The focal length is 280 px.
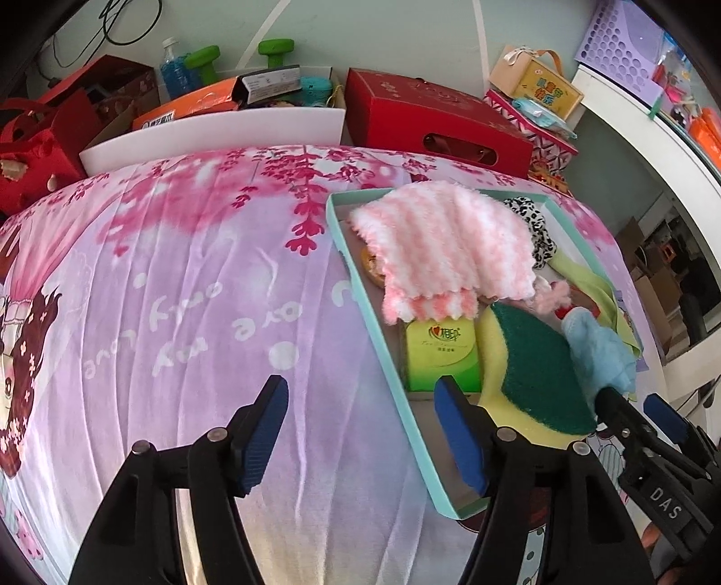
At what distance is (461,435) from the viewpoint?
81 millimetres

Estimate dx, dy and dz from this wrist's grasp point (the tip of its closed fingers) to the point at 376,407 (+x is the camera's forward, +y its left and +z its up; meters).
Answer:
(0.023, -0.011, -0.022)

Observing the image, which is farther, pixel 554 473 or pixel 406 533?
pixel 406 533

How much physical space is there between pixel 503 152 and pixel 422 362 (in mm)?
449

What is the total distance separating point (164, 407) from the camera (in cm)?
12.7

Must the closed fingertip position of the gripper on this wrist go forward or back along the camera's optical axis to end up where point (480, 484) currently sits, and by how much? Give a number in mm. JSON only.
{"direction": "back", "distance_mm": 69}

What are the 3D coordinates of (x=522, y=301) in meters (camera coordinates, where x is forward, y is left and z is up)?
(0.166, -0.111, 0.005)

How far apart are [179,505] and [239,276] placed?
0.156 metres

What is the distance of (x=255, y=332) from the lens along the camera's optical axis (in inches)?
6.44

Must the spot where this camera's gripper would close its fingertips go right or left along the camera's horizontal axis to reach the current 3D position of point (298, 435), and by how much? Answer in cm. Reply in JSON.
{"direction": "left", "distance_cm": 3.2}

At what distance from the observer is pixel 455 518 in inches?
4.01

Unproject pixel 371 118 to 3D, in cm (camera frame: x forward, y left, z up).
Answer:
(32.3, -1.8, 27.0)

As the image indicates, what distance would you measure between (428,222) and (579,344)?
12.8 centimetres

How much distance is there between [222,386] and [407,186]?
18.7 cm

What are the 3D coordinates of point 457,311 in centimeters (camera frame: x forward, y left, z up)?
(15.1, -5.6, -0.1)

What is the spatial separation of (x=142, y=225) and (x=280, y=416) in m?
0.220

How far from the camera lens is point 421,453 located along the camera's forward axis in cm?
12.6

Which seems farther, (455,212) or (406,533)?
(455,212)

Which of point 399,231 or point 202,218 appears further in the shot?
point 202,218

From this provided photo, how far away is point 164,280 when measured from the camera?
16.7 centimetres

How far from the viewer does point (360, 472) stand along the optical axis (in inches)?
5.22

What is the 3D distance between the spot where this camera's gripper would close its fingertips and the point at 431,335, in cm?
5.2

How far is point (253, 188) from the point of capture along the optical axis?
22.5 centimetres

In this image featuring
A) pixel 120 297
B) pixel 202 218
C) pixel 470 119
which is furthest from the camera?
pixel 470 119

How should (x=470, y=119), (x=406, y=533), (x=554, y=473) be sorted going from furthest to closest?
(x=470, y=119), (x=406, y=533), (x=554, y=473)

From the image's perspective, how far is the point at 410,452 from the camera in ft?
0.468

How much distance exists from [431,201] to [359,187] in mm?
99
